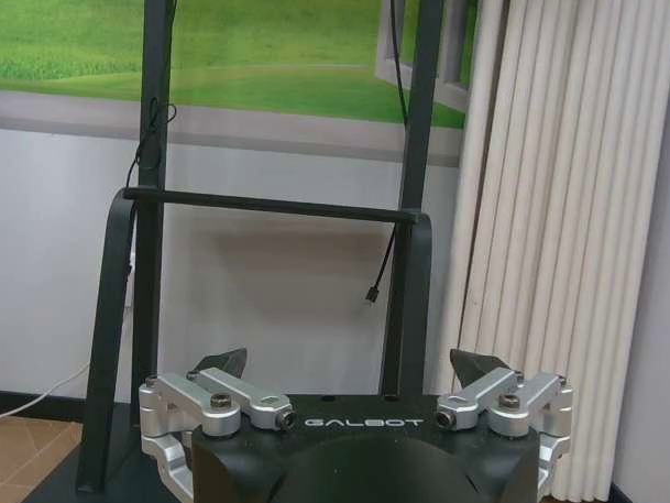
> How far does pixel 252,25 lie from the point of view of this shot? Roughly is fine.
94 cm
> Estimate how far from the lens pixel 552,309 is. Roughly is fine.
85 cm
> How far back from the lens is pixel 374,26? Roughly is fine.
94 cm
> How far back from the lens is pixel 271,364? Roughly is fine.
103 cm
> From where this photo was taken, how far away is pixel 75,170? Roughly is fine.
97 cm
> What distance separates pixel 552,309 from pixel 75,170? Roughly is fine.
108 cm
